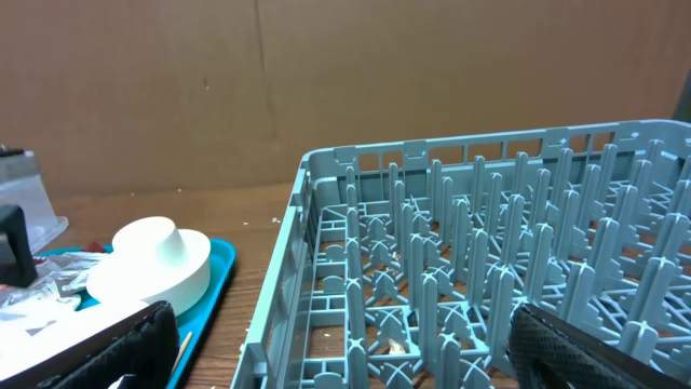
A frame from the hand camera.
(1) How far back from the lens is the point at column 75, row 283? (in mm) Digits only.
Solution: 376
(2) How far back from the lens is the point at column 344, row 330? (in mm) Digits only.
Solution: 324
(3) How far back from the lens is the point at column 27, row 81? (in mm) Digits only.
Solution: 580
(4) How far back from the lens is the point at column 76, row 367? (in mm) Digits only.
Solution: 61
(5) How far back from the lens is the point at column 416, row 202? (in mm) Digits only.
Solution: 496
